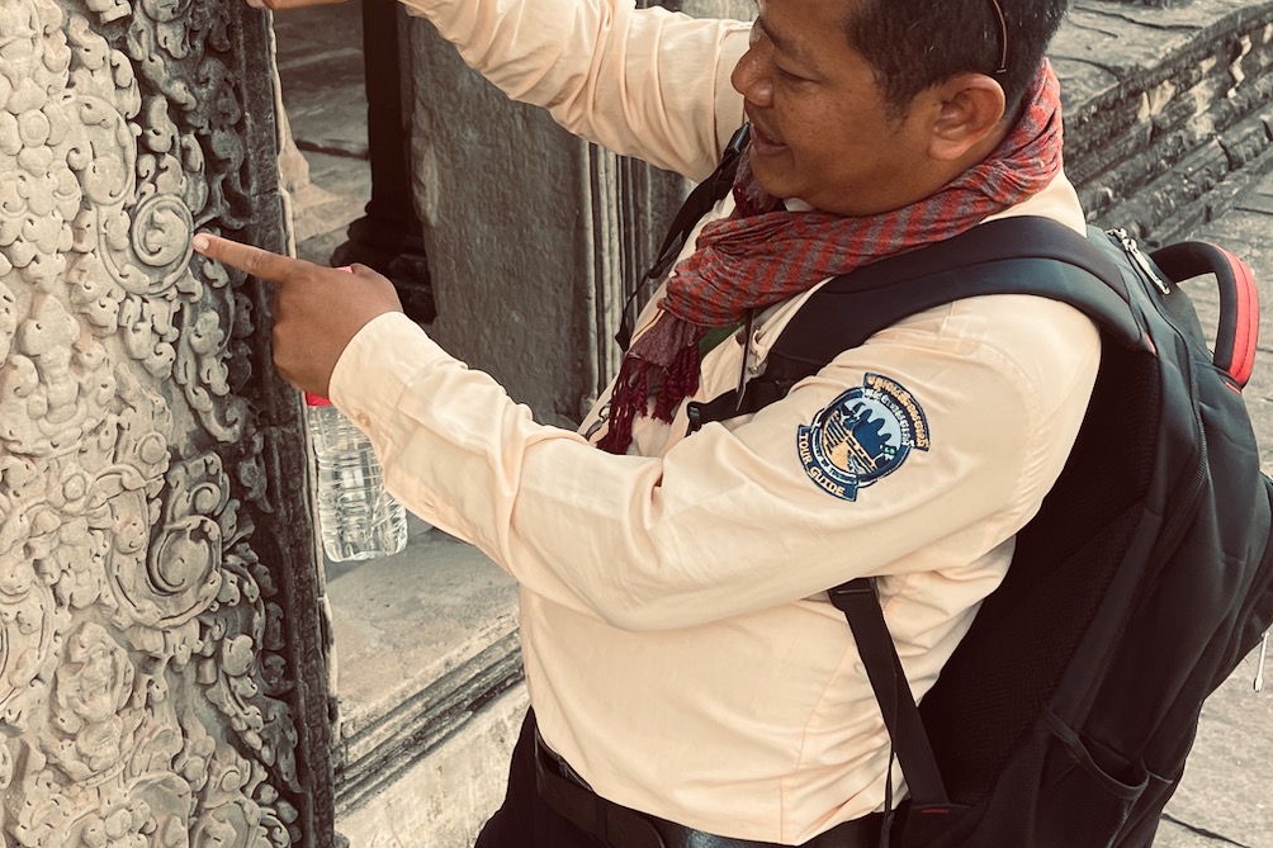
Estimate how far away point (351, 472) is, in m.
3.334
